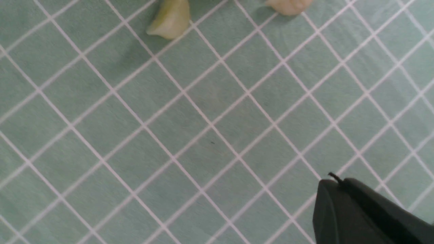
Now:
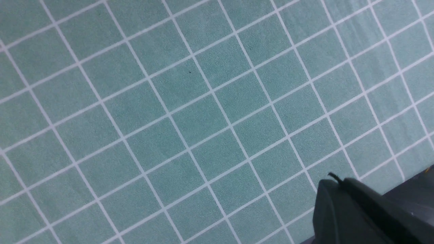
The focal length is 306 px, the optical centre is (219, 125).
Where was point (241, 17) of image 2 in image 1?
[250, 76]
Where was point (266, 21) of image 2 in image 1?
[275, 74]
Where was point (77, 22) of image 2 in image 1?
[93, 121]
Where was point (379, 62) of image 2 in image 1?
[397, 88]
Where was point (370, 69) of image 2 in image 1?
[389, 97]
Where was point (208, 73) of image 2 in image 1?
[230, 139]
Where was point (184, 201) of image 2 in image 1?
out of view
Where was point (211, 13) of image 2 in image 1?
[221, 79]
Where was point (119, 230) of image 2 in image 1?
out of view
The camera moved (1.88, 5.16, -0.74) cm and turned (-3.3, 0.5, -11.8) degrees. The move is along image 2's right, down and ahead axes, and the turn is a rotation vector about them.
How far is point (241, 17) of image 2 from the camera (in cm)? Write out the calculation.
In image 1: (250, 76)
Lens distortion: small
Corrected for the turn = (250, 76) rotated by (3.3, -0.5, 11.8) degrees = (259, 65)
Shift in y = 65 - 17 = 48 px
Pixels from centre = 65 - 125 = -60 px
Depth = (focal length × move down - pixels from centre × move ahead) / shift = (306 × 5.16 - (-60) × (-0.74)) / 48 = (1578.96 - 44.4) / 48 = 1534.56 / 48 = 32.0 cm
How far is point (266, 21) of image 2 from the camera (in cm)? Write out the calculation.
In image 1: (275, 74)
Lens distortion: small
Corrected for the turn = (275, 74) rotated by (3.3, -0.5, 11.8) degrees = (284, 68)
Shift in y = 68 - 21 = 47 px
Pixels from centre = 68 - 125 = -57 px
Depth = (focal length × move down - pixels from centre × move ahead) / shift = (306 × 5.16 - (-57) × (-0.74)) / 47 = (1578.96 - 42.18) / 47 = 1536.78 / 47 = 32.7 cm
